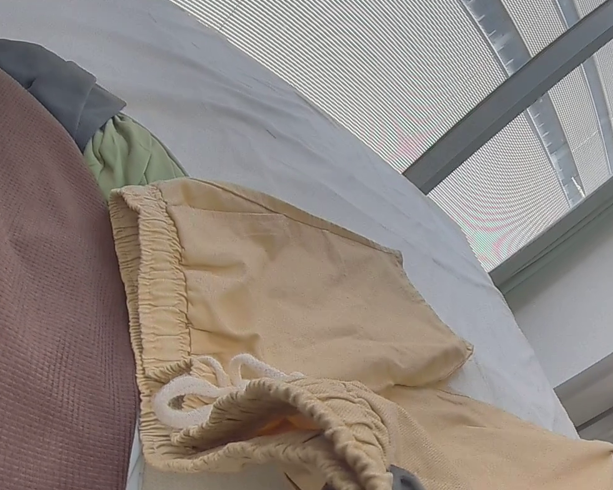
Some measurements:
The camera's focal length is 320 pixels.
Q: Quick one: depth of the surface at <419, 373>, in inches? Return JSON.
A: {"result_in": 12.3}
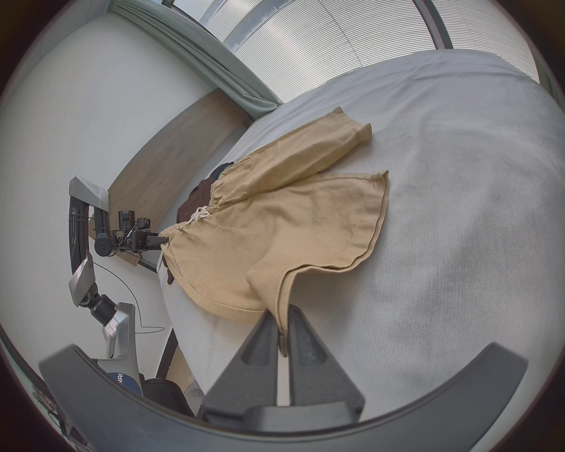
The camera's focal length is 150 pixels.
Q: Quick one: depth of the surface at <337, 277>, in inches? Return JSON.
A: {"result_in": 5.4}
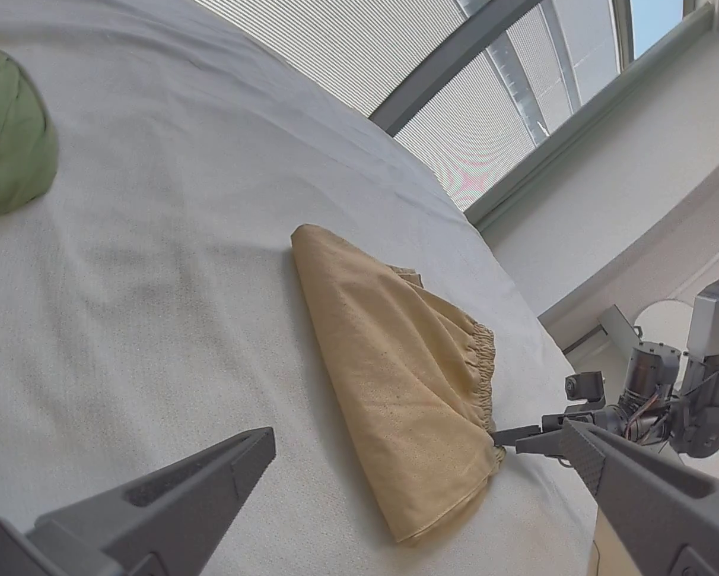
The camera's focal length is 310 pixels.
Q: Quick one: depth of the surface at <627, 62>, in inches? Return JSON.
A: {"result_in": 51.2}
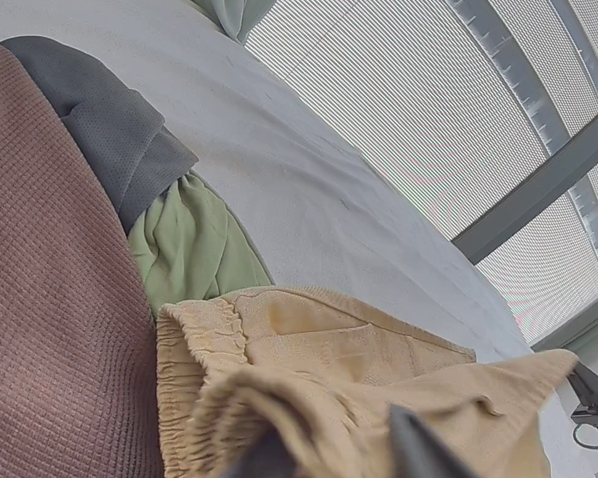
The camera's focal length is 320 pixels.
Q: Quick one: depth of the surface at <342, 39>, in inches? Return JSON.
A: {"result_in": 38.8}
